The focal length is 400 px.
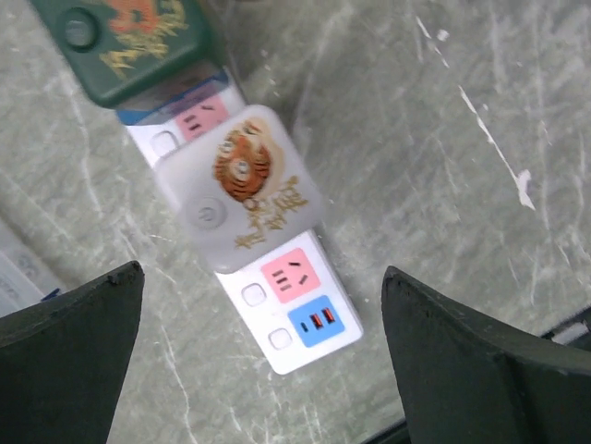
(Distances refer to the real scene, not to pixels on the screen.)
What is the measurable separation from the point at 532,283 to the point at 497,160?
110 millimetres

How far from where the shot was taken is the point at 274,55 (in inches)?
11.33

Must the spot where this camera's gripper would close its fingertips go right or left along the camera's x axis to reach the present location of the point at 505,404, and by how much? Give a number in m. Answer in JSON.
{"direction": "right", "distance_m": 0.048}

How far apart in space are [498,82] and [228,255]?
249 millimetres

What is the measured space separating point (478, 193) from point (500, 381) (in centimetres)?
27.5

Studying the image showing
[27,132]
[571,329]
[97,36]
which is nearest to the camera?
[97,36]

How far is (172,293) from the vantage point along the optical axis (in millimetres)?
330

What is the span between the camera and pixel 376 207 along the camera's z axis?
0.32 m

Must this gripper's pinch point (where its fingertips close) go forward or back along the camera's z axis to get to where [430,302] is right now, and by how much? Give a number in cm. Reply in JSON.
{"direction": "back", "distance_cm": 4.5}

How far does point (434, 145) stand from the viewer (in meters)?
0.31

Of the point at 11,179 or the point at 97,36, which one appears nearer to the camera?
the point at 97,36

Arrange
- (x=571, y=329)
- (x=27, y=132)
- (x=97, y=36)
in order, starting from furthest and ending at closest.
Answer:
1. (x=571, y=329)
2. (x=27, y=132)
3. (x=97, y=36)

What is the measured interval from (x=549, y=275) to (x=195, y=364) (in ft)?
1.02

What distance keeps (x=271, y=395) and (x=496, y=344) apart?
1.031ft

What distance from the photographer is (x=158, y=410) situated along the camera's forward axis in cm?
35.8

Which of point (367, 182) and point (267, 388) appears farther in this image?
point (267, 388)

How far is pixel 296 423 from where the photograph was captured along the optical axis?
36.5 cm

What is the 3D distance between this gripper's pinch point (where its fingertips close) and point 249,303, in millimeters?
159

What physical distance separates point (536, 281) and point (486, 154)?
0.12 meters

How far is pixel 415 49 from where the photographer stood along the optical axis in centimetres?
29.0

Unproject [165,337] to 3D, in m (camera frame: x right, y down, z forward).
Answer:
(-0.113, 0.100, 0.340)

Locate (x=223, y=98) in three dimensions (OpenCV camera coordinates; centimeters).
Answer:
(-4.8, -8.2, 26.5)

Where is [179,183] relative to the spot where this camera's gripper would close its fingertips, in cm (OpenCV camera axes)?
(-3.4, -3.4, 0.9)

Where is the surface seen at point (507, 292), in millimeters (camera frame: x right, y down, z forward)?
(177, 59, 339)

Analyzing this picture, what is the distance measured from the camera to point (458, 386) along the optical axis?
8.5 cm

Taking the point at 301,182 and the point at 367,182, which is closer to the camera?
the point at 301,182

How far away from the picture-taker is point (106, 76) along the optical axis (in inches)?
5.88
